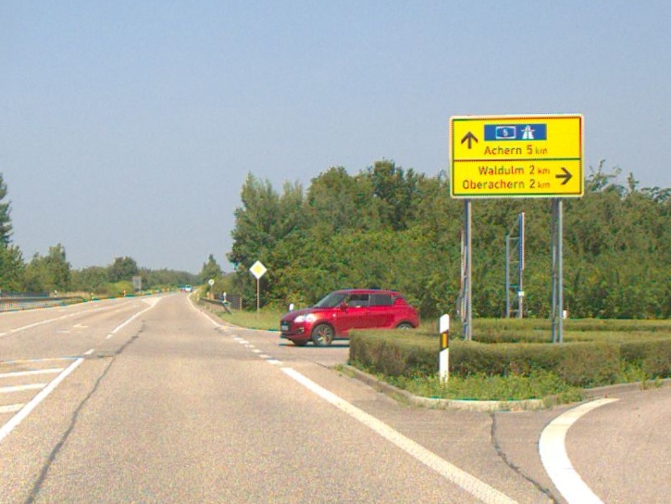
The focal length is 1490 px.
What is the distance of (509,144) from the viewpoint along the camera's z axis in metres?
25.7

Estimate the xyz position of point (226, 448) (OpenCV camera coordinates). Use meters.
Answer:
(-1.05, 1.81, 14.41)

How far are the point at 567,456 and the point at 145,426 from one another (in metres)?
4.83

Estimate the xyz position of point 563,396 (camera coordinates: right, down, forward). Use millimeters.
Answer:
(3118, 1899, 21015)

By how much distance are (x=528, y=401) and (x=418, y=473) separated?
7.54m

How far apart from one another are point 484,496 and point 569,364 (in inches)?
433

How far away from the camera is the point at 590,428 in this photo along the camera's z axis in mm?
17283

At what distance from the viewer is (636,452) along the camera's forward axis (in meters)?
14.8

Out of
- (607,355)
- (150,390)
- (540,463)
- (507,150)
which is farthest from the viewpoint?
(507,150)

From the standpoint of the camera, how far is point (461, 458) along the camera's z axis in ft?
46.0

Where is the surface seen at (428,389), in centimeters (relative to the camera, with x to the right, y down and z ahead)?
(128, 180, 2084)

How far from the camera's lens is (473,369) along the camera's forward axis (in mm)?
21903

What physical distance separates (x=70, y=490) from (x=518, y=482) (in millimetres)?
3658

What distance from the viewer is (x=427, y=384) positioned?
70.2ft

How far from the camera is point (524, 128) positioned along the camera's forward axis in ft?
84.5

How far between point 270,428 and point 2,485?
210 inches

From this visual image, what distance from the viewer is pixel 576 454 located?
14.4m

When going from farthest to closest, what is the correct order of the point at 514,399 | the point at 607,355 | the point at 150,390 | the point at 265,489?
the point at 607,355
the point at 150,390
the point at 514,399
the point at 265,489

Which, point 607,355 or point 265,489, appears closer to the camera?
point 265,489

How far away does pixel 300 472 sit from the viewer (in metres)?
12.6

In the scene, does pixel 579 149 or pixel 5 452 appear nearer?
pixel 5 452

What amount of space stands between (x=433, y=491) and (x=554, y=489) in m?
0.96
